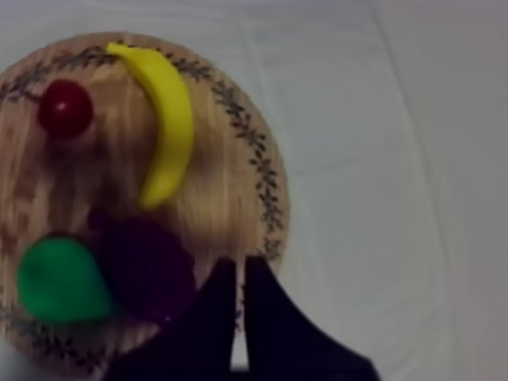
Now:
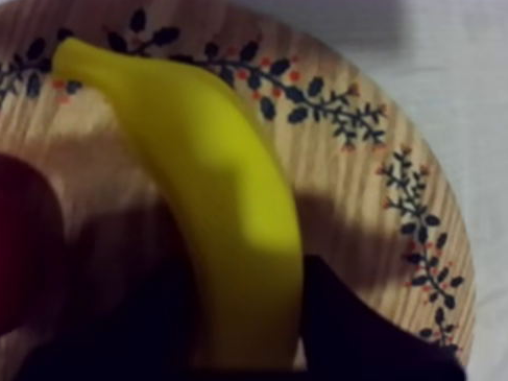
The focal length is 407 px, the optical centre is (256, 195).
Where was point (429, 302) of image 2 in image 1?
[249, 146]
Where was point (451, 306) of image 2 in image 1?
[263, 149]
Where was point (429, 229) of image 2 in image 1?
[239, 112]
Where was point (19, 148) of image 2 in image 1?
[79, 83]
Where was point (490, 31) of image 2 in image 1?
[268, 38]
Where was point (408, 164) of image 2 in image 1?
[224, 86]
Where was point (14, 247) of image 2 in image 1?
[86, 97]
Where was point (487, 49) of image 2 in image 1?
[266, 46]
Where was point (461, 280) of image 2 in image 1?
[264, 136]
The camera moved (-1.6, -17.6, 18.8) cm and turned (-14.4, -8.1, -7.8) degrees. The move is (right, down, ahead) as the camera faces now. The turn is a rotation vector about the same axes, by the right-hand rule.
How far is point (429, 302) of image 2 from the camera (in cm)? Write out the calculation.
In image 1: (249, 146)
Lens distortion: too large to triangulate
Depth ≈ 15.4 cm
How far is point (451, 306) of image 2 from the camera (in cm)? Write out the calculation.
In image 1: (263, 149)
Lens distortion: too large to triangulate
Depth ≈ 15.6 cm
